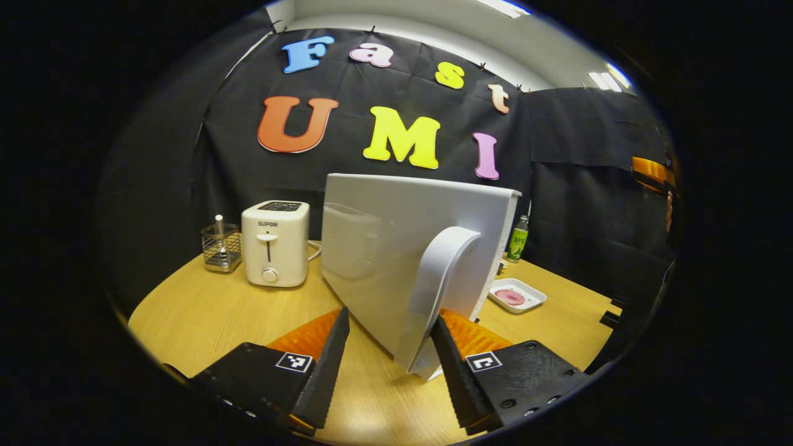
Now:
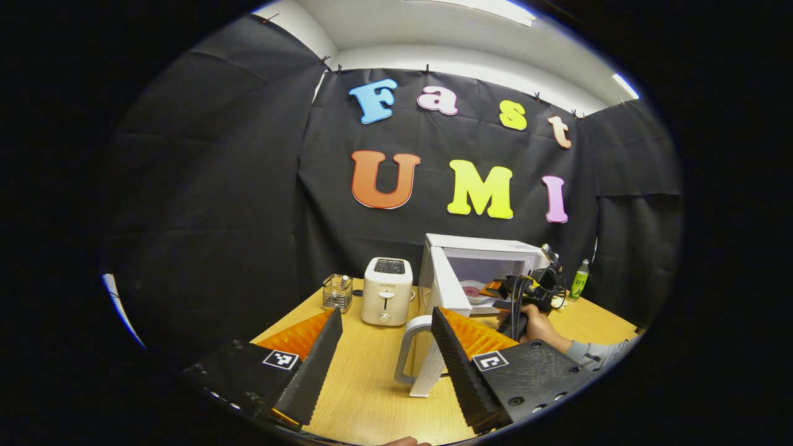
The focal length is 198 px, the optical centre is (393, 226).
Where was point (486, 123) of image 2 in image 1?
[419, 78]
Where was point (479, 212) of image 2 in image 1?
[400, 159]
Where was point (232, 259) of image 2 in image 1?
[137, 222]
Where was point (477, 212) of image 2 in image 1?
[397, 159]
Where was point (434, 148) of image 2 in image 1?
[356, 94]
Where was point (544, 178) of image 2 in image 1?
[475, 134]
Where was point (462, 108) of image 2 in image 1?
[396, 63]
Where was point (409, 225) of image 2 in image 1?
[318, 170]
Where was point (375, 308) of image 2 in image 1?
[256, 259]
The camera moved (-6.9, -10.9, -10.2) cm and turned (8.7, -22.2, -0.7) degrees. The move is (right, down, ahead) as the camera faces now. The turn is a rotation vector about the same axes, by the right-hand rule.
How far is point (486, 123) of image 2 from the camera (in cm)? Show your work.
Same point in image 1: (419, 78)
Lens distortion: too large to triangulate
Estimated depth ≈ 80.9 cm
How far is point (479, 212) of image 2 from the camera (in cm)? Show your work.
Same point in image 1: (400, 159)
Lens distortion: too large to triangulate
Estimated depth ≈ 83.6 cm
